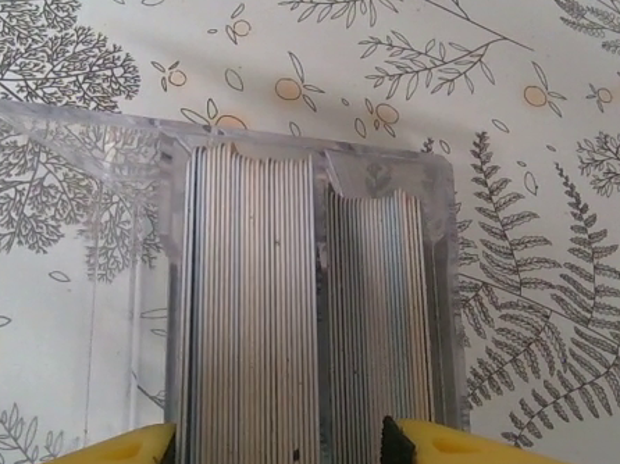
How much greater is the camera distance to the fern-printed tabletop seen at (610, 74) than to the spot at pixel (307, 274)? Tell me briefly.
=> 0.109m, approximately.
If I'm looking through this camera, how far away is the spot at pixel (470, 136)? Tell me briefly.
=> It's about 0.188m away.
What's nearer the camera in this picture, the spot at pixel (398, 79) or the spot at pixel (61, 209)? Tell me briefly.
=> The spot at pixel (61, 209), it seems.
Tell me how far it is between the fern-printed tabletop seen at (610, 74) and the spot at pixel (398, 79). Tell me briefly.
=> ~0.083m
